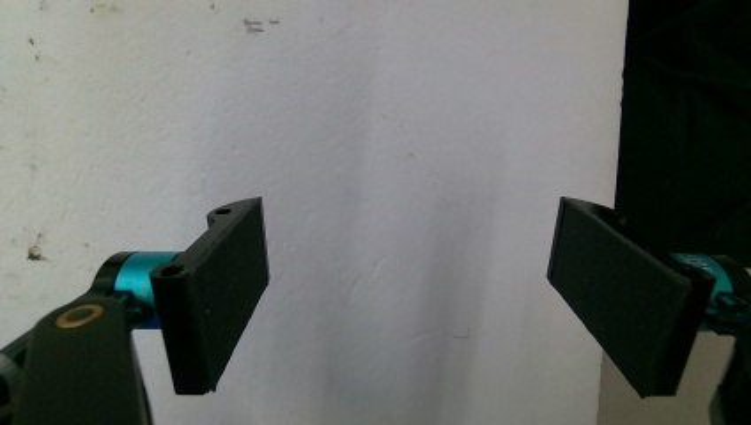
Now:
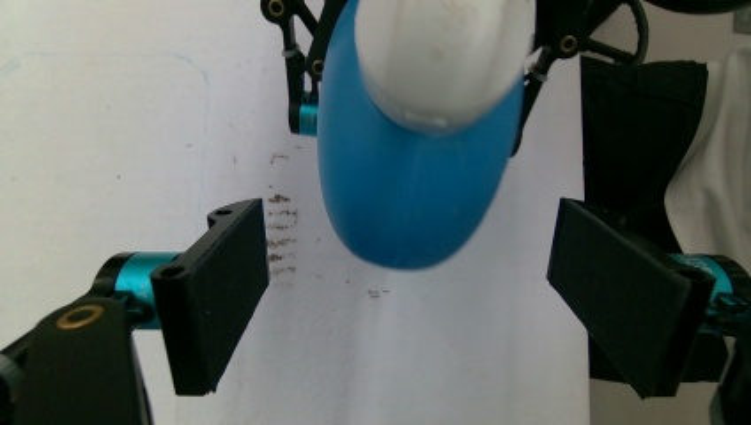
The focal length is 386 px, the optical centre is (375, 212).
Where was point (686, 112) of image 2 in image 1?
out of view
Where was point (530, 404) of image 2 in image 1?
[507, 221]
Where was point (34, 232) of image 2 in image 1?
out of view
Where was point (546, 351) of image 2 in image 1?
[542, 134]
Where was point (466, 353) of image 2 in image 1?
[403, 131]
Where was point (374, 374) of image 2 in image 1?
[247, 161]
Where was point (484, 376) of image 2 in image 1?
[431, 171]
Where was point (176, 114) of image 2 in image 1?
out of view
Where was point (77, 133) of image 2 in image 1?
out of view
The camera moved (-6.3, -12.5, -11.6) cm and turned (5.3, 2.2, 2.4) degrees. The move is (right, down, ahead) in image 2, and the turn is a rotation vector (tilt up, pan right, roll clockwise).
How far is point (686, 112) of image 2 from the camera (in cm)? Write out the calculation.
Same point in image 1: out of view, so can't triangulate
Depth ≈ 38.7 cm
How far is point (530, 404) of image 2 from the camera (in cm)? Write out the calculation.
Same point in image 1: (507, 221)
Lens distortion: small
With the camera's turn undone = (507, 221) rotated by (-5.3, -2.2, -2.4) degrees = (492, 251)
Shift in y = 251 − 404 = -153 px
Pixels from centre = 251 − 212 = 39 px
Depth = (focal length × move down − pixels from centre × move ahead) ÷ shift = (386 × (-12.5) − 39 × (-11.6)) ÷ (-153) = (-4825 − (-452.4)) ÷ (-153) = -4372.6 ÷ (-153) = 28.6 cm
